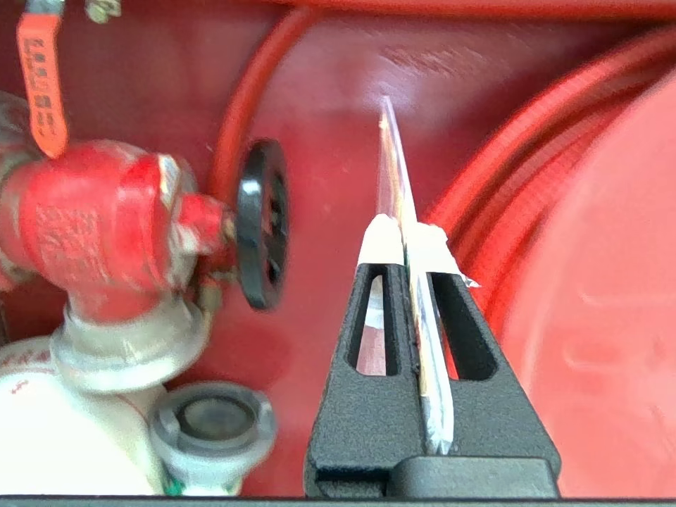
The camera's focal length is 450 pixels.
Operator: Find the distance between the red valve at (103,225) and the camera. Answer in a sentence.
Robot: The estimated depth of the red valve at (103,225) from the camera is 26.7 cm.
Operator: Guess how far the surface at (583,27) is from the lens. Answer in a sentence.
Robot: The depth at the surface at (583,27) is 31.9 cm.
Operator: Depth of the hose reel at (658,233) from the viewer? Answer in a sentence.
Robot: The hose reel at (658,233) is at a depth of 25.0 cm.
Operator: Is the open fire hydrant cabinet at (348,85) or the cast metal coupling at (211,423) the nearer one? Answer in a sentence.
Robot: Of the open fire hydrant cabinet at (348,85) and the cast metal coupling at (211,423), the one in front from the camera's view is the open fire hydrant cabinet.
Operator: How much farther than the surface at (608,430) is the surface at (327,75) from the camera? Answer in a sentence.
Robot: The depth of the surface at (327,75) exceeds that of the surface at (608,430) by 5.8 cm.
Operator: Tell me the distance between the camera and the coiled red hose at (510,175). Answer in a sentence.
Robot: The depth of the coiled red hose at (510,175) is 28.6 cm.
